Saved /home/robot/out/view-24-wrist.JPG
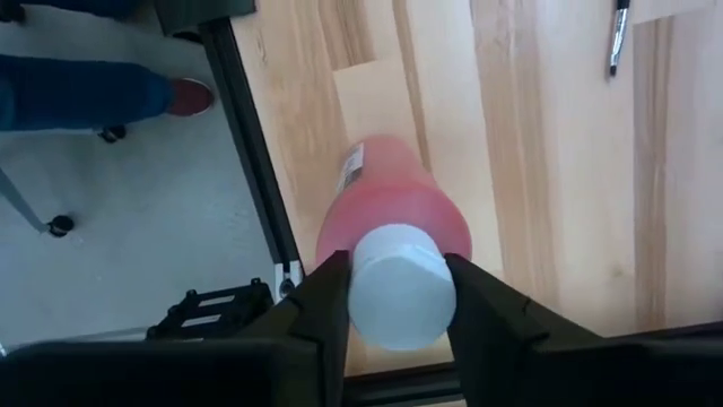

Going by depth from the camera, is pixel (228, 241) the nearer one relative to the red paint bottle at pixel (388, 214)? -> No.
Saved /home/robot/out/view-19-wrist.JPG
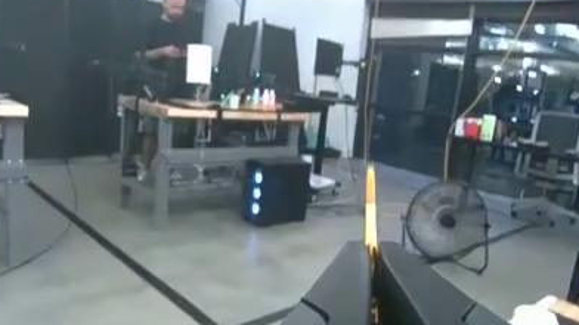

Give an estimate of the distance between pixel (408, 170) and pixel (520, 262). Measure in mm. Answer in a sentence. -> I get 2069 mm.
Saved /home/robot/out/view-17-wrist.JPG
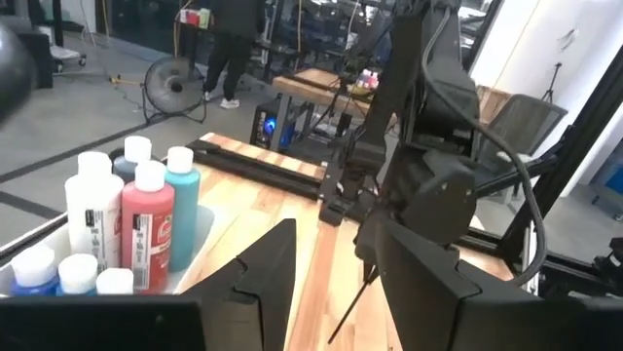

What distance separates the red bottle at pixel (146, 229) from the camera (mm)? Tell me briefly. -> 322 mm or so.
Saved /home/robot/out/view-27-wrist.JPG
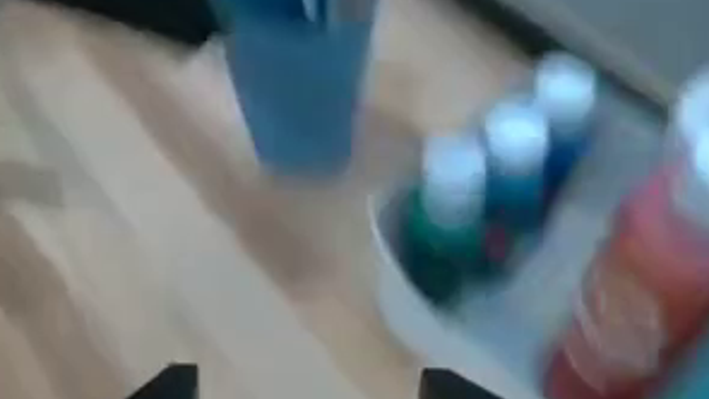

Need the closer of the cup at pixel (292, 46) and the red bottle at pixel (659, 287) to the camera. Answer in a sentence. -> The nearer one is the red bottle.
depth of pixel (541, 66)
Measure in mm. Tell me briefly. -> About 522 mm.
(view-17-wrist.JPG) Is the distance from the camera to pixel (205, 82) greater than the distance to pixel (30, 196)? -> Yes.
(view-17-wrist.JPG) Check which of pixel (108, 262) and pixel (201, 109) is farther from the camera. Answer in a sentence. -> Pixel (201, 109) is further.
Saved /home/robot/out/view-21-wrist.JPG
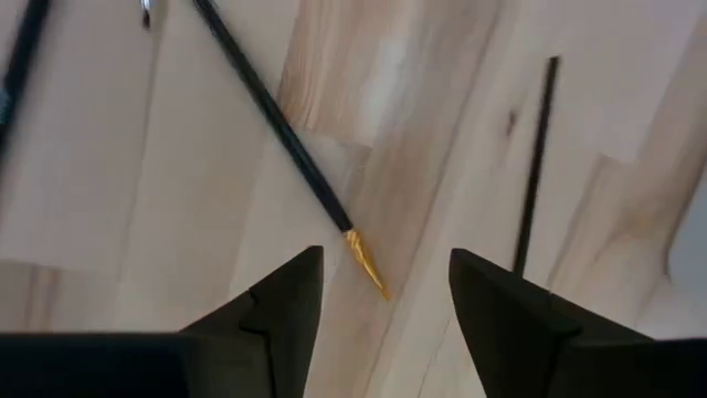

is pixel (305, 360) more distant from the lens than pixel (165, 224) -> No.
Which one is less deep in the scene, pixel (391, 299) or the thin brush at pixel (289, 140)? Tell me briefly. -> The thin brush at pixel (289, 140), it seems.
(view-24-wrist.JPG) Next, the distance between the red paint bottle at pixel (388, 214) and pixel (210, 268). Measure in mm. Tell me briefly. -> 1165 mm or so.
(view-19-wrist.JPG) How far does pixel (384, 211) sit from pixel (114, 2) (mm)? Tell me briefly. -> About 3023 mm, straight-line.
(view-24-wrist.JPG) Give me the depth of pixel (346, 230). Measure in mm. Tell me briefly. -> Close to 112 mm.
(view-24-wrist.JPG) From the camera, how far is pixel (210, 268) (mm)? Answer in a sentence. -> I'd estimate 1151 mm.
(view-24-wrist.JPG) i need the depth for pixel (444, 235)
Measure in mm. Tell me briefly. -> 113 mm.
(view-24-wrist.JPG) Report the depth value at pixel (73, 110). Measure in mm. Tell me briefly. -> Close to 702 mm.
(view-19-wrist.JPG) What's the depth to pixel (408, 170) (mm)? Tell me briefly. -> Depth: 5145 mm.
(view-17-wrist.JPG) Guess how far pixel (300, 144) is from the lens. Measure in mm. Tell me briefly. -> 2776 mm, roughly.
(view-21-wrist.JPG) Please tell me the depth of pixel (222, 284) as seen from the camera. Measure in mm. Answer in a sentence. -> It's 153 mm away.
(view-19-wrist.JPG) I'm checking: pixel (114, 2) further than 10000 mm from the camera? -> No.
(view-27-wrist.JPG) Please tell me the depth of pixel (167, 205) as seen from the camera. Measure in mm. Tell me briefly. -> Estimated at 454 mm.
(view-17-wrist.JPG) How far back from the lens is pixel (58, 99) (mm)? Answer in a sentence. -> The camera is 2764 mm from pixel (58, 99).
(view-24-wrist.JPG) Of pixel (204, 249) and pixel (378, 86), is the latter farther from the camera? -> No.
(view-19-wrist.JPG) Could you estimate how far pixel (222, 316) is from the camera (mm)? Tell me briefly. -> About 2229 mm.
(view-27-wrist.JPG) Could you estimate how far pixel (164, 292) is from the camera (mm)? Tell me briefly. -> Depth: 418 mm.
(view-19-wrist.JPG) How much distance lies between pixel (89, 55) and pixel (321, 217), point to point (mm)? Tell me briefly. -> Looks like 2521 mm.
